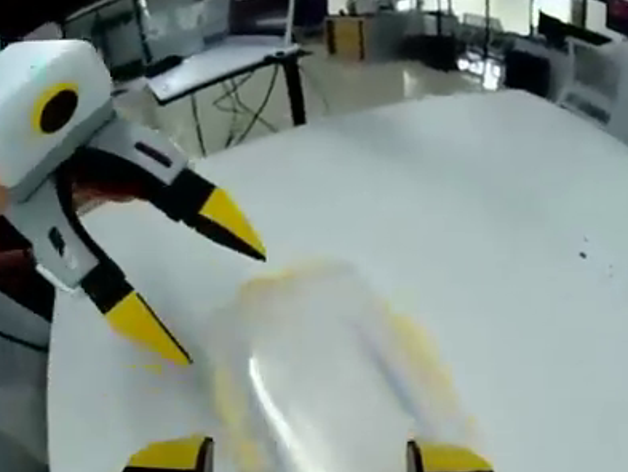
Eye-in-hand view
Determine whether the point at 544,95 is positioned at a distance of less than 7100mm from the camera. yep
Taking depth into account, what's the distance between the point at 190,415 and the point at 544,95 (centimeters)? approximately 458.4cm
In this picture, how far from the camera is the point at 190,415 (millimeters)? approximately 218mm
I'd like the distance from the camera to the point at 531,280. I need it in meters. approximately 0.283m
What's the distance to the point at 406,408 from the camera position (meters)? approximately 0.207m
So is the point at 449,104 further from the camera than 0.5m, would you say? yep
